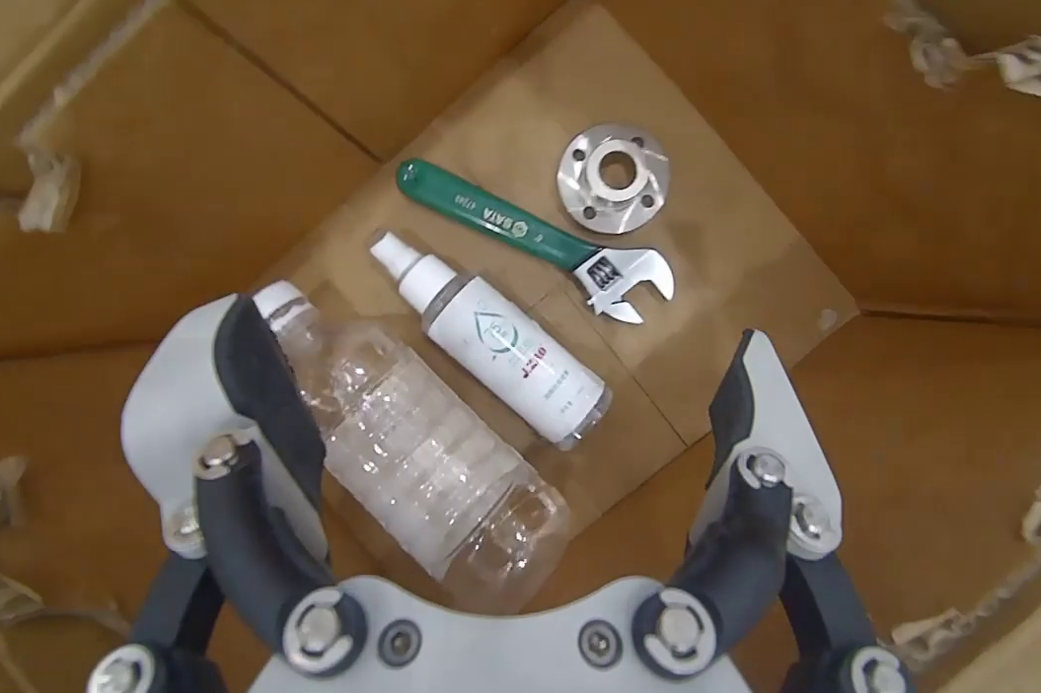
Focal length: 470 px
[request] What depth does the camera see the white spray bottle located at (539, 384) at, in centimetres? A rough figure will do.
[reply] About 22 centimetres.
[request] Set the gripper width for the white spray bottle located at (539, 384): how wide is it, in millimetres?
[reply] About 39 millimetres.
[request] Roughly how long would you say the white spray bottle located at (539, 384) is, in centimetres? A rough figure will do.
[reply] About 14 centimetres.
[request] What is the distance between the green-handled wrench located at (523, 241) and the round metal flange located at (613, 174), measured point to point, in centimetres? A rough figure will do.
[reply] About 6 centimetres.
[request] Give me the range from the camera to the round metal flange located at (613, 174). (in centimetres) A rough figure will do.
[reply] About 25 centimetres.
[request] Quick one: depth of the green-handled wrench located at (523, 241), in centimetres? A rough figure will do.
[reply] About 24 centimetres.
